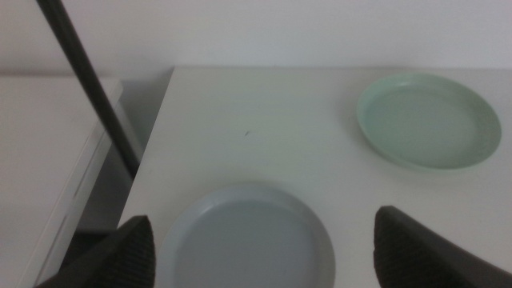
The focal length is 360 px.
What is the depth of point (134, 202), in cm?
46.6
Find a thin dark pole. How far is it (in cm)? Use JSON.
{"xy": [88, 88], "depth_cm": 41.1}
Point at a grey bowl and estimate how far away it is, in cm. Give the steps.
Location: (249, 235)
Edge pixels: (166, 236), (327, 236)
Apparent size = 327 − 166 = 161 px
True size ≈ 18.4 cm
Distance = focal length × true size ÷ apparent size = 360 × 18.4 ÷ 161 = 41.1 cm
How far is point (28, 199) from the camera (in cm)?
47.1
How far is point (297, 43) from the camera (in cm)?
60.0
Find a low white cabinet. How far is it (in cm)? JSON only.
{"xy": [48, 160], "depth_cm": 51.4}
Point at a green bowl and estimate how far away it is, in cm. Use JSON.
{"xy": [429, 120], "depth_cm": 53.5}
